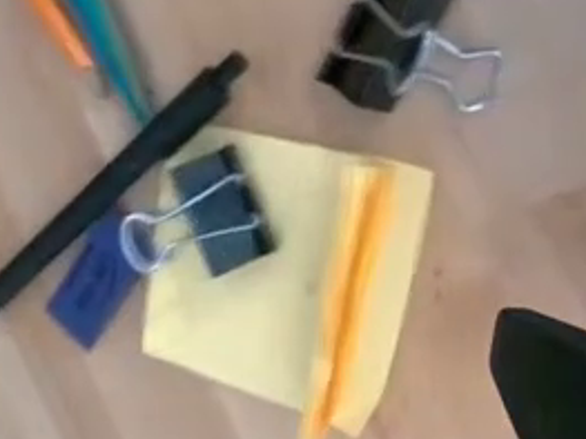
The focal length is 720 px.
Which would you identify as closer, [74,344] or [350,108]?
[350,108]

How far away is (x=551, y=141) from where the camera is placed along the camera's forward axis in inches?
7.03

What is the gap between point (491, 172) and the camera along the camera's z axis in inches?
7.24

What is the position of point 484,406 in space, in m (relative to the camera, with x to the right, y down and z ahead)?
(0.048, 0.048, 0.194)

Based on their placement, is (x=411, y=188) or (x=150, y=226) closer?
(x=411, y=188)

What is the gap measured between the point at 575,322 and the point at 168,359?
11.5 centimetres

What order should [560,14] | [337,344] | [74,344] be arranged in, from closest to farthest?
1. [560,14]
2. [337,344]
3. [74,344]

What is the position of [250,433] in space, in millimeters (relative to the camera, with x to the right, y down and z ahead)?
(-13, 65, 218)

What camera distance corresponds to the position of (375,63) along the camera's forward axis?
175mm

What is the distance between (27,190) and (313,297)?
102 millimetres

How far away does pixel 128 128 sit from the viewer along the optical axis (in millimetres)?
215

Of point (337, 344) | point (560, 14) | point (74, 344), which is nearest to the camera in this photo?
point (560, 14)

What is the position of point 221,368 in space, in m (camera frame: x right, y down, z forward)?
(-0.022, 0.045, 0.217)

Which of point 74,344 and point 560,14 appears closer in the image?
point 560,14

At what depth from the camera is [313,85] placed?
195 mm

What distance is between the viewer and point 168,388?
22.5 cm

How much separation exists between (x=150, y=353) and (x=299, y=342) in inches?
1.99

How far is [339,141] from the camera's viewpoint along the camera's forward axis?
0.640ft

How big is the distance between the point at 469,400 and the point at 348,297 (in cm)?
4.0

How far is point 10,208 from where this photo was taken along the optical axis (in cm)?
23.5

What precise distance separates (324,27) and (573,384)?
4.79 inches

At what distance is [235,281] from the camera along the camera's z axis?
21.1cm

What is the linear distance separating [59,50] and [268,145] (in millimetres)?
76
